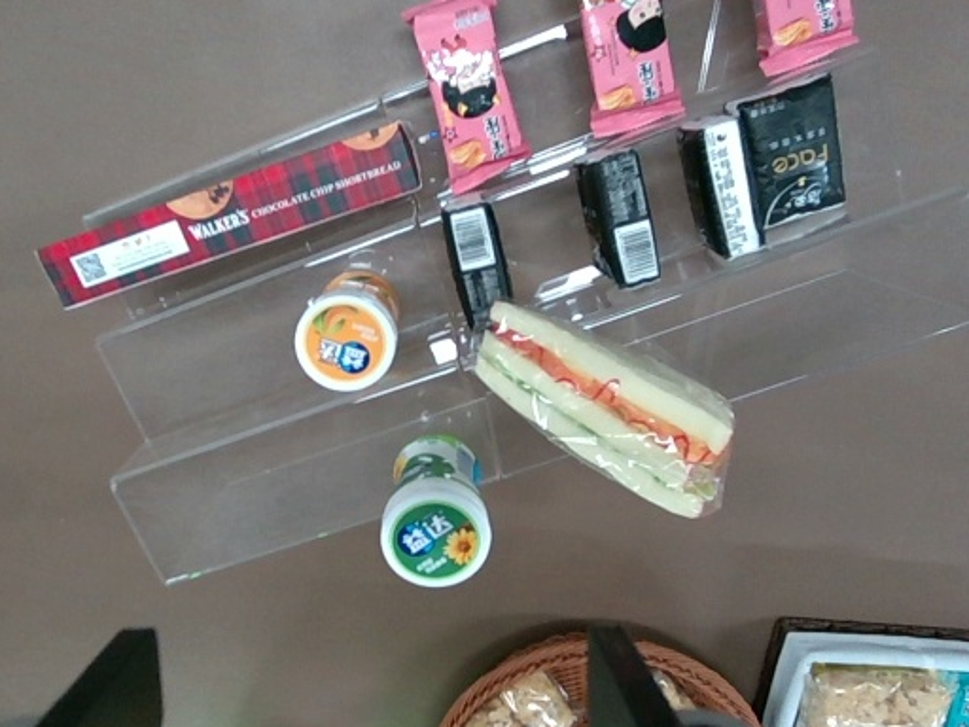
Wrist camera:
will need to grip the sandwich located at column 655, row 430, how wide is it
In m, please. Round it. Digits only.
0.06
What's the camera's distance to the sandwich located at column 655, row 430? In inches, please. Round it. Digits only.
13
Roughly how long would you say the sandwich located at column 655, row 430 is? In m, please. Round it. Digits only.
0.14
